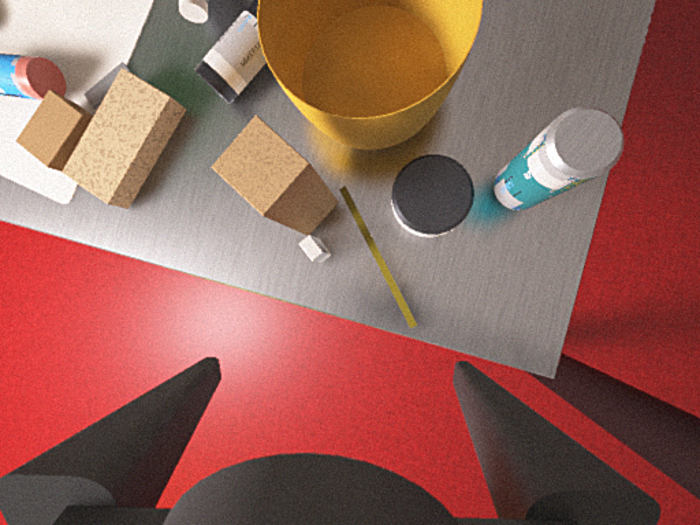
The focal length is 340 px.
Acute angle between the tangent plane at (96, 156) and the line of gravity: 90°
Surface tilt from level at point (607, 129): 1°
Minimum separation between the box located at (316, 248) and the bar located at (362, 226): 4 cm
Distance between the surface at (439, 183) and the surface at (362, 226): 10 cm
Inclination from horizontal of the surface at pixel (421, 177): 0°
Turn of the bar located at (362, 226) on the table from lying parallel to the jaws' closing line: 62°
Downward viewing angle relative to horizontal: 83°
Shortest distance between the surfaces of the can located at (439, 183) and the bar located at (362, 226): 3 cm
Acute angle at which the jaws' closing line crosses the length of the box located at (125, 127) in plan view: 59°
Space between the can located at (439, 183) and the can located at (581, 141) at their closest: 3 cm
